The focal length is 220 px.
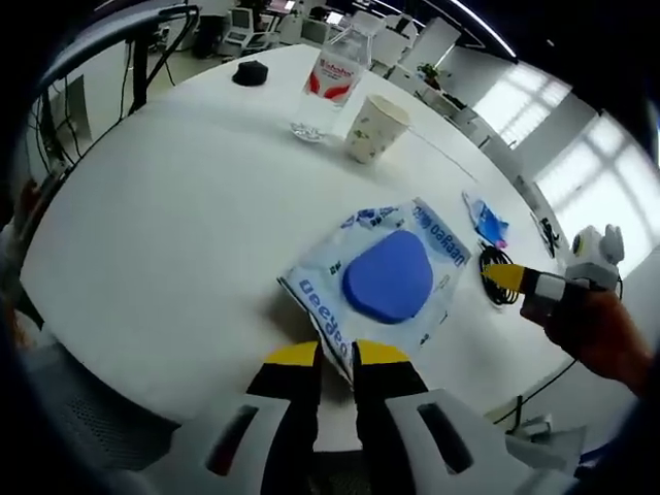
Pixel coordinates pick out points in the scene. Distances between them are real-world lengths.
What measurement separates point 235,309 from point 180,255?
0.190 feet

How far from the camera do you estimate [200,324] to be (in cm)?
11.5

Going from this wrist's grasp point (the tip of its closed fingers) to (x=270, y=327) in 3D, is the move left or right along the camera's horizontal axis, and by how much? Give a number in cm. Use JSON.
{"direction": "left", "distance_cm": 4.3}

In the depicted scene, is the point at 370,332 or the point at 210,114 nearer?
the point at 370,332

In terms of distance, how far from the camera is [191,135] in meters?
0.179

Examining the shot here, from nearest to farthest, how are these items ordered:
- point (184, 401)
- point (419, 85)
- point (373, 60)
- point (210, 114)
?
point (184, 401) → point (210, 114) → point (373, 60) → point (419, 85)

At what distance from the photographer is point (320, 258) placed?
16.1 cm

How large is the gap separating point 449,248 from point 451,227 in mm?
97

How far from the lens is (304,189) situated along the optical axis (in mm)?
209

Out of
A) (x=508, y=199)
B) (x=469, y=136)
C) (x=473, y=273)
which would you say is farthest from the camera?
(x=469, y=136)

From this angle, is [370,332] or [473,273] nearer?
[370,332]

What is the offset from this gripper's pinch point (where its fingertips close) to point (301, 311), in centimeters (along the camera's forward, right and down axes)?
(2.6, -2.3, -0.3)

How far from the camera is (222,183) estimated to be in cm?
17.1

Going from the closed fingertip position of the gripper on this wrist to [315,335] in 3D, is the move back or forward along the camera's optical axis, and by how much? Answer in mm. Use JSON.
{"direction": "forward", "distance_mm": 22}

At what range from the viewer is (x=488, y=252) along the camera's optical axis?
30.1 cm

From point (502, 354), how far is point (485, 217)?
10.92 inches

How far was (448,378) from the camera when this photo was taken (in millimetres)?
172

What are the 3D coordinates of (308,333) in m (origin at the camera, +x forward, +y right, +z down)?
(0.145, -0.020, 0.062)

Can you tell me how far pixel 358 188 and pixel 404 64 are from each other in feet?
15.680

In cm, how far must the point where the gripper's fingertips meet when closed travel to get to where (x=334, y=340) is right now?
0.7

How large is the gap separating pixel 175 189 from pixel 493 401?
44.0cm

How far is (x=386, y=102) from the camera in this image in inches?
9.65

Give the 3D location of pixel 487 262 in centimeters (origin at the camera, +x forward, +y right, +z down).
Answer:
(28.5, 23.6, 2.6)

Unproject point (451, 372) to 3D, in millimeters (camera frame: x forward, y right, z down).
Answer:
(177, 119, 132)

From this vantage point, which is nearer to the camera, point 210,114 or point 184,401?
point 184,401

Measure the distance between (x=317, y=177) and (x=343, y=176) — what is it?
37 millimetres

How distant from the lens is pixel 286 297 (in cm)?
15.1
